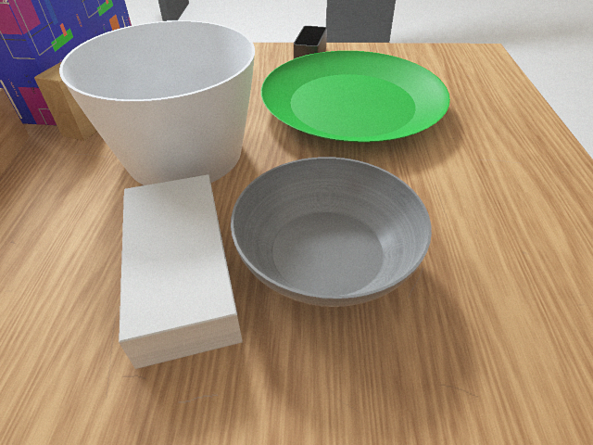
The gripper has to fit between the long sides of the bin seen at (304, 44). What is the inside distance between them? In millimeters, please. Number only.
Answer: 28
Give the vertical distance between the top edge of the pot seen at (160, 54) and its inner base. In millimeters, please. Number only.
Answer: 90
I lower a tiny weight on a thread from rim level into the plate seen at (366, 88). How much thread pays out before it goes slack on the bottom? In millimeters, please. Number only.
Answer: 16
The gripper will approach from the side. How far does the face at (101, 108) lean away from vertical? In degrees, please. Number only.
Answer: 10
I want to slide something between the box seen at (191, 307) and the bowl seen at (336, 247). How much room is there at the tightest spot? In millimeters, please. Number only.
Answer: 8
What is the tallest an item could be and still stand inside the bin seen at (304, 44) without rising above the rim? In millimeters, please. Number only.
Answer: 25
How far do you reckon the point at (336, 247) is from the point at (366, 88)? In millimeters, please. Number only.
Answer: 241
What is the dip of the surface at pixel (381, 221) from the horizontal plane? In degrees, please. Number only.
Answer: 42
